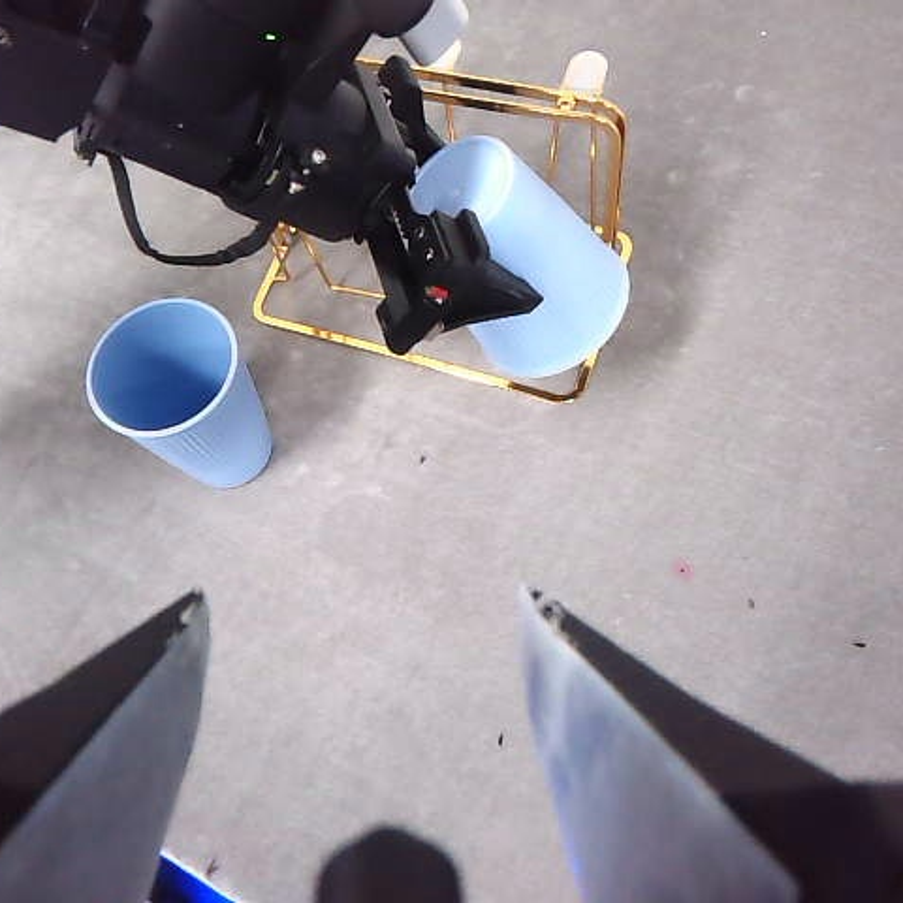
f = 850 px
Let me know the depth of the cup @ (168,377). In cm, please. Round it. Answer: 50 centimetres
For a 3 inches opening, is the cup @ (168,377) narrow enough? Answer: no
